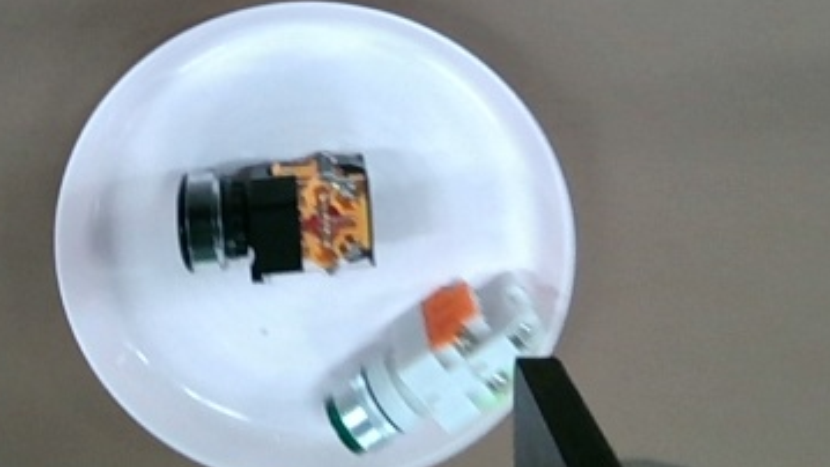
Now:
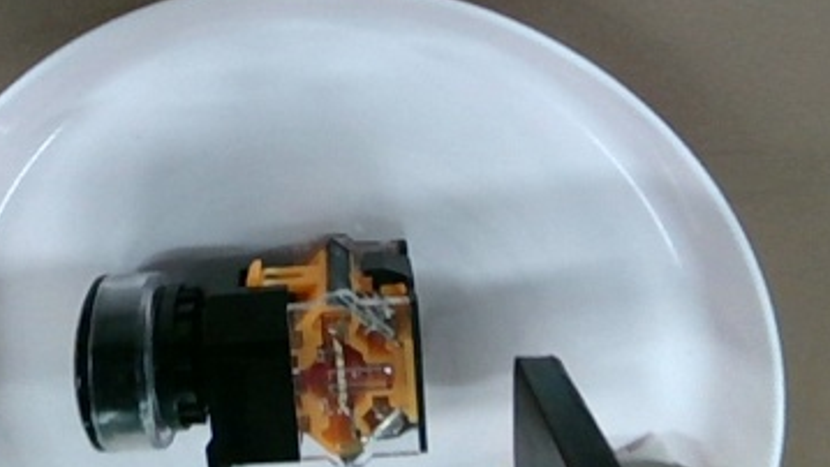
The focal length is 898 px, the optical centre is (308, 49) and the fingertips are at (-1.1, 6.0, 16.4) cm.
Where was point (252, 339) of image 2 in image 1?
[277, 202]
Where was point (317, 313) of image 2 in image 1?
[313, 186]
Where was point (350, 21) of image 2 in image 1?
[331, 26]
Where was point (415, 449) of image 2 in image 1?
[368, 265]
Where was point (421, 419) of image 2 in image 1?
[371, 248]
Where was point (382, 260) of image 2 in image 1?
[349, 161]
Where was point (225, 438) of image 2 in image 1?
[262, 258]
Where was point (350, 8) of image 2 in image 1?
[331, 18]
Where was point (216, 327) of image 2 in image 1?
[255, 196]
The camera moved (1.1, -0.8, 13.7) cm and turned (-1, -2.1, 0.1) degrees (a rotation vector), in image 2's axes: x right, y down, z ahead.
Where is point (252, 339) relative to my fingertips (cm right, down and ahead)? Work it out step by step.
Match in image 1: (277, 202)
Lens distortion: small
With the camera's turn undone = (277, 202) rotated by (1, 2.1, -0.1) degrees = (310, 186)
Parallax in y = 186 - 339 = -153 px
Pixels from centre = 186 - 49 = 137 px
Depth = (focal length × move down - pixels from centre × move ahead) / parallax = (898 × (-0.8) - 137 × 13.7) / (-153) = (-718.4 - 1876.9) / (-153) = -2595.3 / (-153) = 17.0 cm
Right of the camera = (x - centre x) × depth / focal length = (252 - 308) × 17.0 / 898 = -1.1 cm
Down from the camera = (y - centre y) × depth / focal length = (339 - 49) × 17.0 / 898 = 5.5 cm
From the fingertips = (right, down, depth) - fingertips = (-1.1, 5.5, 17.0) - (-1.1, 6.0, 16.4) = (0.0, -0.5, 0.6) cm
Would closing now pinch that exact spot? maybe
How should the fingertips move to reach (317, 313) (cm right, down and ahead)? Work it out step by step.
Match in image 1: (313, 186)
Lens distortion: small
With the camera's turn undone = (313, 186) rotated by (1, 2.1, -0.1) degrees = (346, 170)
Parallax in y = 170 - 313 = -143 px
Pixels from centre = 170 - 49 = 121 px
Depth = (focal length × move down - pixels from centre × move ahead) / parallax = (898 × (-0.8) - 121 × 13.7) / (-143) = (-718.4 - 1657.7) / (-143) = -2376.1 / (-143) = 16.6 cm
Right of the camera = (x - centre x) × depth / focal length = (317 - 308) × 16.6 / 898 = 0.2 cm
Down from the camera = (y - centre y) × depth / focal length = (313 - 49) × 16.6 / 898 = 4.9 cm
From the fingertips = (right, down, depth) - fingertips = (0.2, 4.9, 16.6) - (-1.1, 6.0, 16.4) = (1.3, -1.1, 0.2) cm
Would closing now pinch that exact spot? maybe
